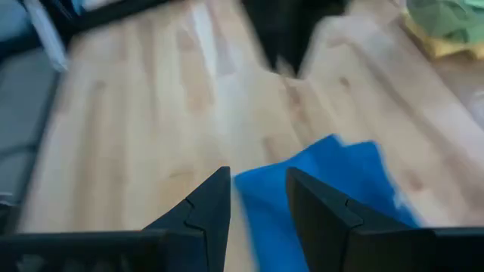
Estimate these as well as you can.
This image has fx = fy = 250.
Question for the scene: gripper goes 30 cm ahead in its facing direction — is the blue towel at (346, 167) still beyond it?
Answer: no
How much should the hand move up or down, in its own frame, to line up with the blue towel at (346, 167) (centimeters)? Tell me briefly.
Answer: Move the gripper 6.4 cm down.
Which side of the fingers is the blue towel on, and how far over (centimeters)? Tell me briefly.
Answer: About 9.8 cm right.
